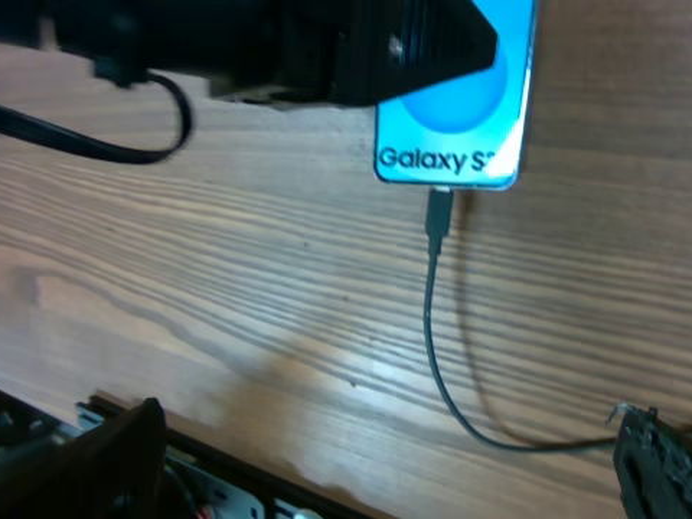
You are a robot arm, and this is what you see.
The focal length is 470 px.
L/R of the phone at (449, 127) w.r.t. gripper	Right
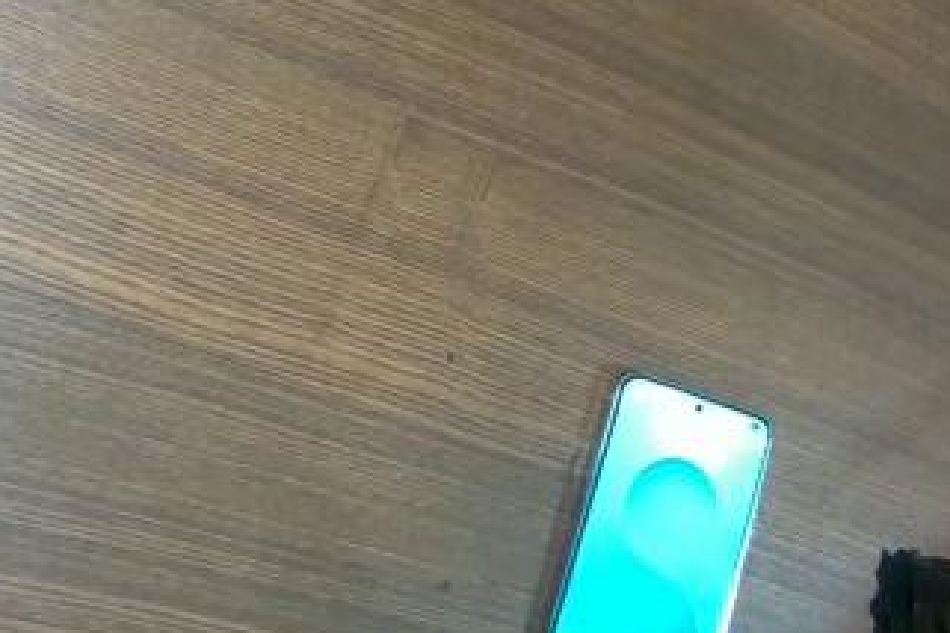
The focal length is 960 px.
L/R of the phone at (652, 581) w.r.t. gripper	Right
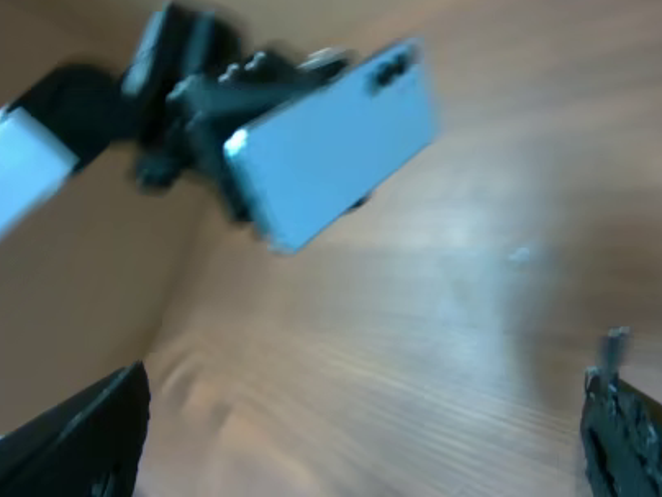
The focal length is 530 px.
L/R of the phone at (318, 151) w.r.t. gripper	Left
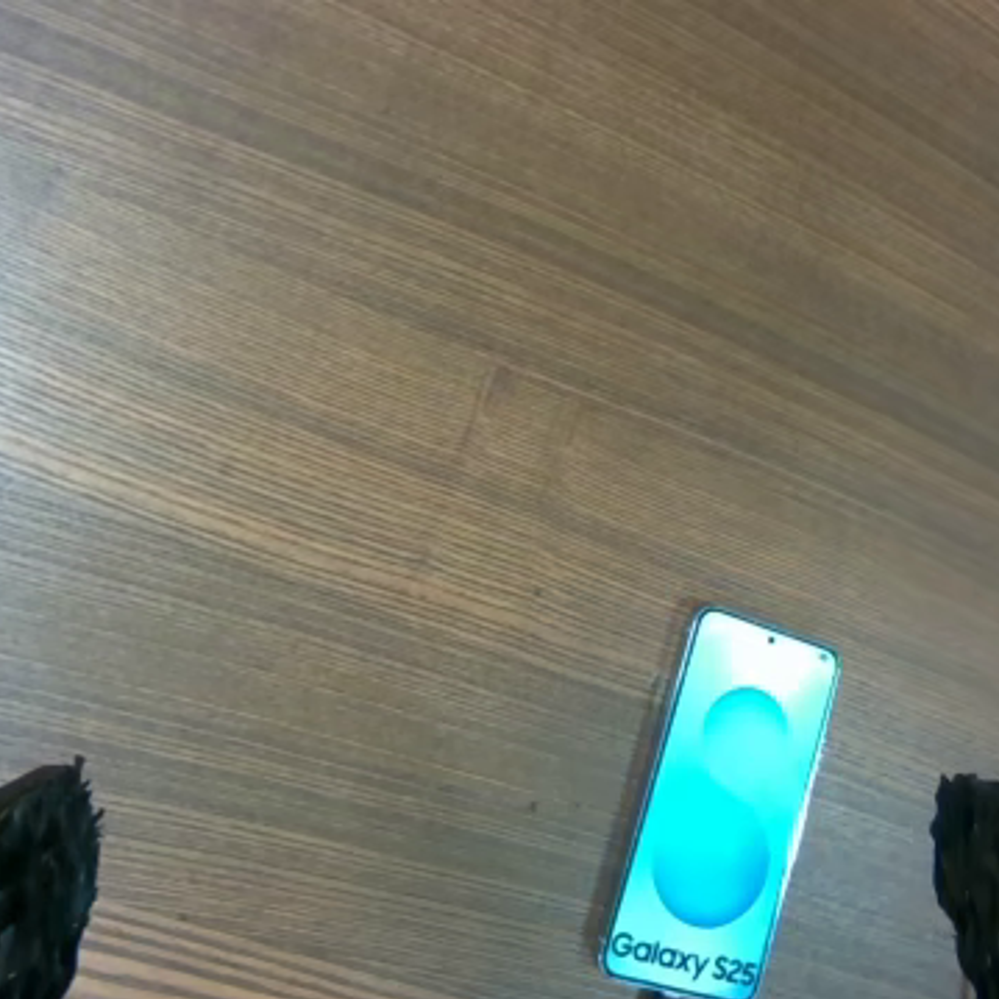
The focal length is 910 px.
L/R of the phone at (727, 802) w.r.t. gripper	Right
